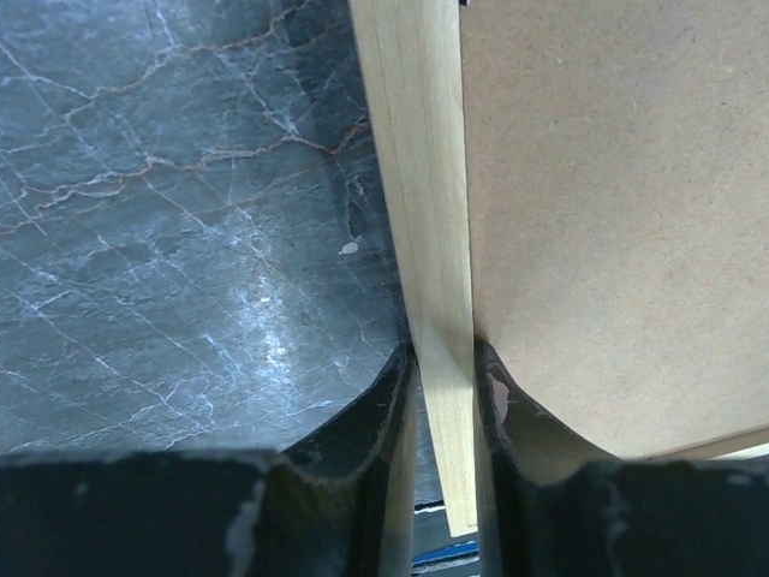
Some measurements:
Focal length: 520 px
Looking at the image, how far left or right of the fingertips is the brown board at (710, 138)?
(A) 5.8 cm to the left
(B) 5.8 cm to the right
B
What is the fingertip distance to the wooden strip at (406, 30)?
(A) 4.4 cm
(B) 6.3 cm
(C) 9.0 cm
(D) 3.1 cm
C
How far must I push the gripper forward so the fingertips line up with the brown board at (710, 138)?
(A) 3.2 cm
(B) 6.4 cm
(C) 1.5 cm
C
